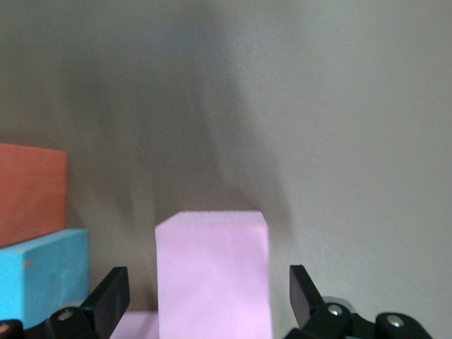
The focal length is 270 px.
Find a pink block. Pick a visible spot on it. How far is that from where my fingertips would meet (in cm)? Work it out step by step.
Where the fingertips would meet: pixel (209, 270), depth ≈ 16.4 cm
Pink block: pixel (212, 253), depth ≈ 14.2 cm
Ahead = object depth − fingertip depth = 14.2 − 16.4 = -2.2 cm
Right of the fingertips ≈ 0.3 cm
Down from the fingertips ≈ -1.7 cm
Total distance = √(ahead² + right² + down²) = √((-2.2)² + 0.3² + (-1.7)²) = 2.8 cm
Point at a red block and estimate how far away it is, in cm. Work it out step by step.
Location: (32, 171)
Opposite edges: (33, 147), (33, 237)
Span in the image = 237 − 147 = 90 px
True span ≈ 5.8 cm
Depth = focal length × true span / span in the image = 270 × 5.8 / 90 = 17.4 cm
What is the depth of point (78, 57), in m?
0.212
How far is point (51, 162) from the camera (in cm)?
19.3
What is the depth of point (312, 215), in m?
0.198
